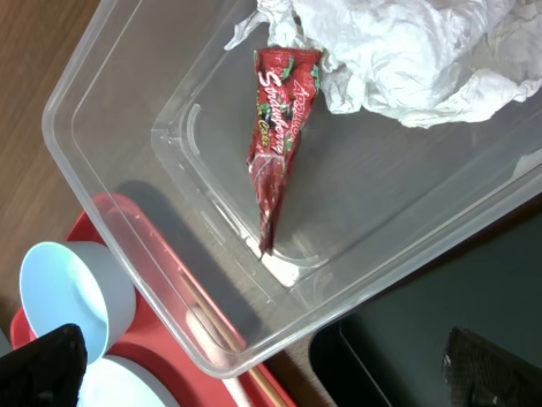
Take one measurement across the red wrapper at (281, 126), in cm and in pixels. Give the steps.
Real span ≈ 12.3 cm
Endpoints: (273, 240), (288, 49)
Span in the image = sqrt((288 - 273)^2 + (240 - 49)^2) = 192 px
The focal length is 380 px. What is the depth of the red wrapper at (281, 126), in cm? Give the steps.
Depth = focal length * real span / span in the image = 380 * 12.3 / 192 = 24.3 cm
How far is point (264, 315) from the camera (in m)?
0.294
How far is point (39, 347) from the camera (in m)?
0.077
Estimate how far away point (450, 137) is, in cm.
21.4
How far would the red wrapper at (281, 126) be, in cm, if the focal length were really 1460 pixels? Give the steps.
Depth = focal length * real span / span in the image = 1460 * 12.3 / 192 = 93.5 cm
